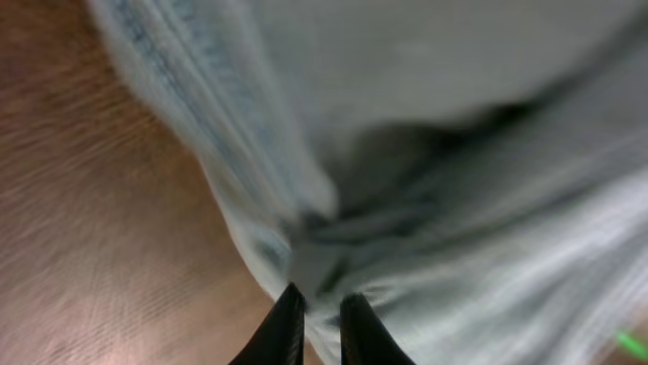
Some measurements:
the fabric at [415, 132] L/R of the jaws: Right.
Cam-frame gripper up/down to face the fabric at [415, 132]: Up.
